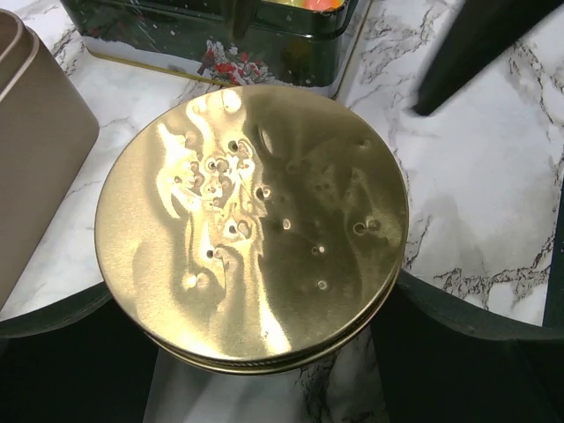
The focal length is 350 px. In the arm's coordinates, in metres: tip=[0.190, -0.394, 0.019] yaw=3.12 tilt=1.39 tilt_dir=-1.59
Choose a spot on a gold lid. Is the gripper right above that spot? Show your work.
Gold lid: pixel (251, 213)
Going straight down, the gripper lands at: (269, 259)
Gap right in the picture ≈ -0.001 m
Gap up in the picture ≈ -0.013 m (as if seen from straight overhead; perspective puts the point's pixel above the landing spot)
Picture right, in the arm's axes = (cos(yaw), sin(yaw)) = (cos(3.12), sin(3.12)) = (-1.000, 0.022)
Picture up, in the arm's axes = (-sin(yaw), cos(yaw)) = (-0.022, -1.000)
Move = gap right × picture right + gap up × picture up = -0.001 × (-1.000, 0.022) + (-0.013) × (-0.022, -1.000) = (0.001, 0.013) m
Target = tip + move = (0.190, -0.394) + (0.001, 0.013) = (0.191, -0.381) m
Distance to move = √(0.001² + 0.013²) = 0.013 m
Lined up (within 0.02 m)? 0.013 < 0.02, so yes
